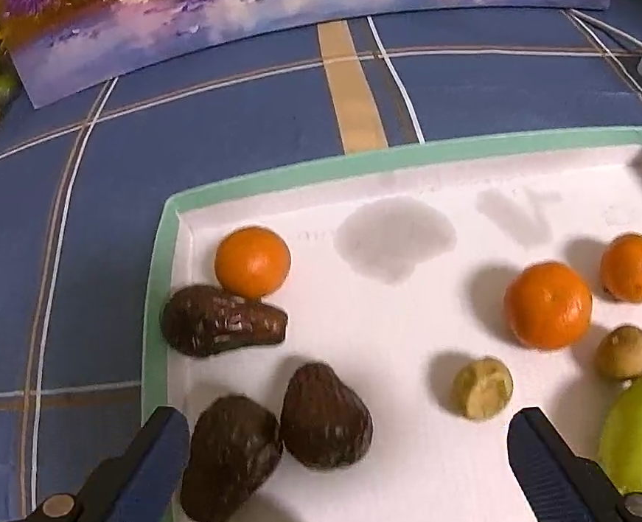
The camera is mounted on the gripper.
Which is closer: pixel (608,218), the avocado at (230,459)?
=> The avocado at (230,459)
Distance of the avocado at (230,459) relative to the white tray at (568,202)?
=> Roughly 8.5 inches
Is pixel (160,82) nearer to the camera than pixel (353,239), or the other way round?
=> Pixel (353,239)
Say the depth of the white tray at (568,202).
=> Roughly 8.9 inches
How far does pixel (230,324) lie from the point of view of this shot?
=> Roughly 7.5 inches
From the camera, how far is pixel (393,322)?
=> Roughly 8.1 inches
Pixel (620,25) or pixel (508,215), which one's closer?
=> Pixel (508,215)
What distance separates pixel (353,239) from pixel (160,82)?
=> Roughly 9.5 inches
